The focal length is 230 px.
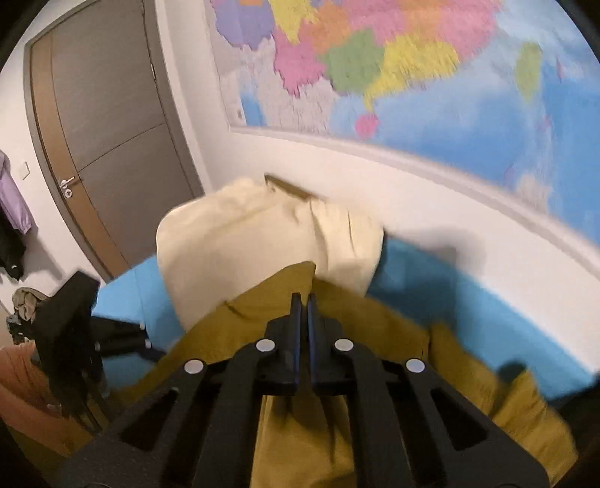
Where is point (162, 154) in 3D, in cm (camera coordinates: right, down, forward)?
(-77.7, -52.2, 106.7)

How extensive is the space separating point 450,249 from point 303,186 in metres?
0.254

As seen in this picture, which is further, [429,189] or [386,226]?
[386,226]

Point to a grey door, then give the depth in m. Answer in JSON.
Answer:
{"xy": [112, 150], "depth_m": 0.883}

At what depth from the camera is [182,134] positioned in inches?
41.84

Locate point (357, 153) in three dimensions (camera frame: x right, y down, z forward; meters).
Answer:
(0.066, -0.103, 0.236)

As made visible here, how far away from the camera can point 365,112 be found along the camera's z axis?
0.195 meters

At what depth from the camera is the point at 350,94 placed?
19.7 centimetres

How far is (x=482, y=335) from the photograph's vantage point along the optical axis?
15.4 centimetres

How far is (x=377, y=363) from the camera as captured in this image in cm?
6.3

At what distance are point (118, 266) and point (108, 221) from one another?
0.332 m

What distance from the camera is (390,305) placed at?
0.784ft

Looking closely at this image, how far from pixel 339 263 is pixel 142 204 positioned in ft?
4.456

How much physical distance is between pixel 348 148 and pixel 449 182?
4.98 inches

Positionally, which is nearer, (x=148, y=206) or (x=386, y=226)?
(x=386, y=226)

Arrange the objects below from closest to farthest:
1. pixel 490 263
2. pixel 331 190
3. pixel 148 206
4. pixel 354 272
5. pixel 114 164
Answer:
pixel 490 263
pixel 354 272
pixel 331 190
pixel 114 164
pixel 148 206

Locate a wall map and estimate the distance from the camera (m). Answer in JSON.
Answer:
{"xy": [413, 67], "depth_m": 0.125}

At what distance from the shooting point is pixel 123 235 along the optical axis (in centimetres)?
115.5

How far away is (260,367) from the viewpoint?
0.218ft
